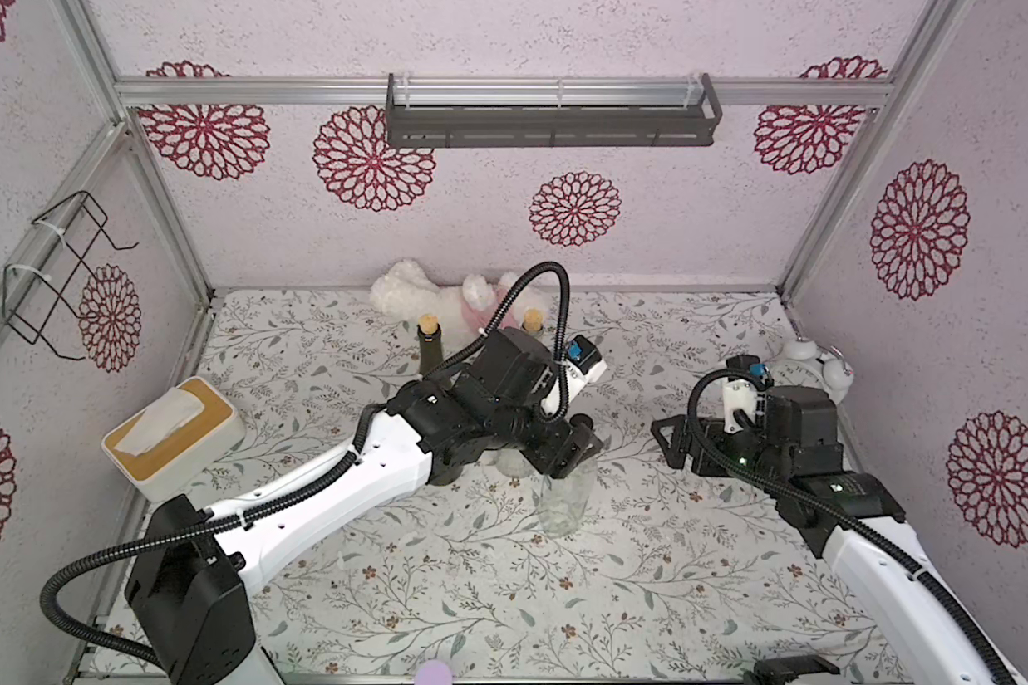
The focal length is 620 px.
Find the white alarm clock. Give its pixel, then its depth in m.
(828, 370), 0.963 m
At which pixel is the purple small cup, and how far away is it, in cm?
(435, 679), 70.6 cm
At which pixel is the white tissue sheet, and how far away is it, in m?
(169, 411), 0.989 m
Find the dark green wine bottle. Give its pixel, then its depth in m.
(430, 343), 0.744 m
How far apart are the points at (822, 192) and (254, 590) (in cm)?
112.5
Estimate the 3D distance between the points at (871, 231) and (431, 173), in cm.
75.3
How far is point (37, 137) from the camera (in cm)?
80.3
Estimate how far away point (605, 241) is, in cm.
120.2
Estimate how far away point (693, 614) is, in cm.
84.7
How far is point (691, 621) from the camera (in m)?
0.839
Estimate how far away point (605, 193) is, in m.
1.126
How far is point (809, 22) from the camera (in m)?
0.884
